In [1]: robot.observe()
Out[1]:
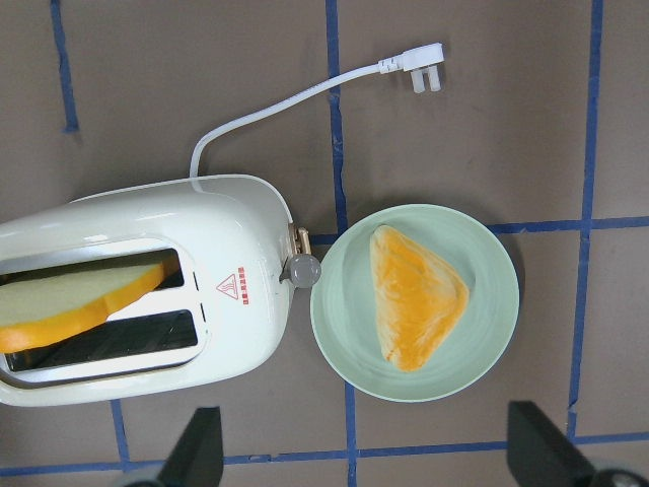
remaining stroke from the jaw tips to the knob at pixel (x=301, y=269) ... 17 cm.
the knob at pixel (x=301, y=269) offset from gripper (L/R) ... 3 cm left.
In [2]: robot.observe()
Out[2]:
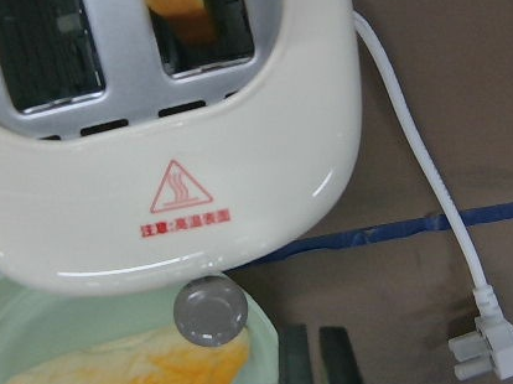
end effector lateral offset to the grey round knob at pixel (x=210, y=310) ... 3 cm left.
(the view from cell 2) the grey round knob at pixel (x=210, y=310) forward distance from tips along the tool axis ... 3 cm.
